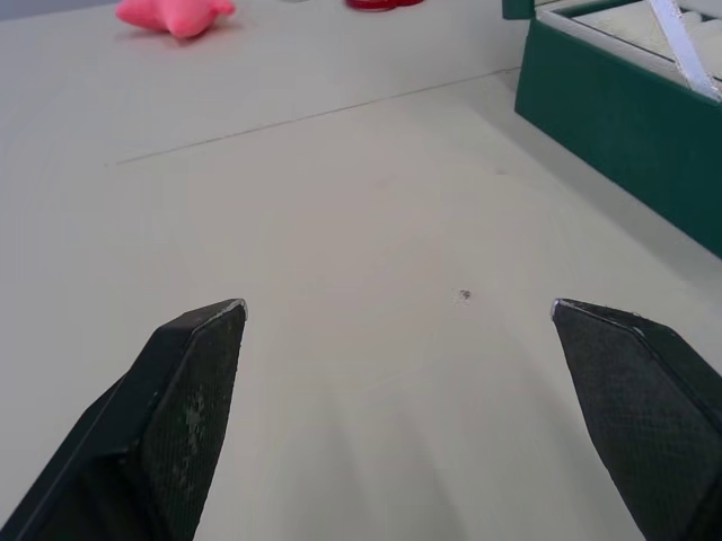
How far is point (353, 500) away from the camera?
135 millimetres

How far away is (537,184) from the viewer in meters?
0.243

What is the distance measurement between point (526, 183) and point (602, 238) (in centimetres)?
5.3

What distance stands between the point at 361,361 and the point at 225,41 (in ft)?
1.302

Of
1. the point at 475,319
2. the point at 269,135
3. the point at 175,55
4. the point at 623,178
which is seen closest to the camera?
the point at 475,319

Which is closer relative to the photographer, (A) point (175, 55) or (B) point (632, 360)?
(B) point (632, 360)

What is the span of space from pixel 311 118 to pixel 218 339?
0.854 feet

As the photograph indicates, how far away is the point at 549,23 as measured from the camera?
252 mm

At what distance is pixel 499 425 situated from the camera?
0.143 metres

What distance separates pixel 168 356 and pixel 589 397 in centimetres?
7.6

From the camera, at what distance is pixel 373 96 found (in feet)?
1.081

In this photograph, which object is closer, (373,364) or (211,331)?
(211,331)

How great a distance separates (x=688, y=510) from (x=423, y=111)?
28.6 centimetres

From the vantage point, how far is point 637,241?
8.13 inches

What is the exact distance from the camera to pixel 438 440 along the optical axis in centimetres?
14.6

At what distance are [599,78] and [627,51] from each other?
1.7cm

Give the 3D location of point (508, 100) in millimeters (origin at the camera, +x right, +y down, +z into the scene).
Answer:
(104, -117, 309)

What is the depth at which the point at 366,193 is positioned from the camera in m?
0.247

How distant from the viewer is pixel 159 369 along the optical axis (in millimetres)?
65

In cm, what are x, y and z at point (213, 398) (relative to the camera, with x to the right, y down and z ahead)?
(-2.6, 2.3, 7.9)

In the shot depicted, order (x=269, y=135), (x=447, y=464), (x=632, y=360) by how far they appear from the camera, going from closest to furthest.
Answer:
(x=632, y=360) → (x=447, y=464) → (x=269, y=135)

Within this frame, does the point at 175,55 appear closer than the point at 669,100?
No

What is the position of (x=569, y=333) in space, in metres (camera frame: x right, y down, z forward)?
(0.043, 0.013, 0.091)
